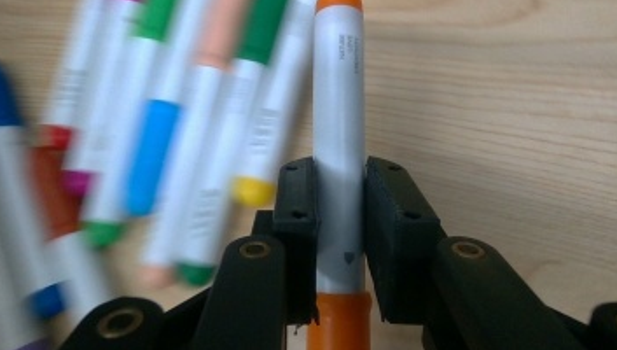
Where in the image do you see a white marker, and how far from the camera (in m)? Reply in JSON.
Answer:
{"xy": [338, 130], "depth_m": 0.097}

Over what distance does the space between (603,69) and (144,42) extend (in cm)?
18.2

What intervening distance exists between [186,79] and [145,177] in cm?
4.4

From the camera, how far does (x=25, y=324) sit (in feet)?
0.503

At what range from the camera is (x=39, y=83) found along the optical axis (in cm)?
19.2

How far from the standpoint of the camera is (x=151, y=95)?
0.523ft

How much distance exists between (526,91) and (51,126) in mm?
198

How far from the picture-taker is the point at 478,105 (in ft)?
0.473

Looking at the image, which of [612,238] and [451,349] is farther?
[612,238]

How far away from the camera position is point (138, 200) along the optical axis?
152mm

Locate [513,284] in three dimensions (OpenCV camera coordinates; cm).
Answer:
(3.4, 1.8, 6.3)

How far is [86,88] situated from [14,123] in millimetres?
41

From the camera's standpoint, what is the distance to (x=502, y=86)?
144mm

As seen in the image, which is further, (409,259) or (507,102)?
(507,102)

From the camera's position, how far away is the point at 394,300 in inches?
3.11

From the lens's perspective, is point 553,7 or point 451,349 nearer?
point 451,349

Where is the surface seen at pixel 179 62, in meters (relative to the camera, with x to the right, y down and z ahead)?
(-0.055, -0.048, 0.160)

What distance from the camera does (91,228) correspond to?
155 millimetres
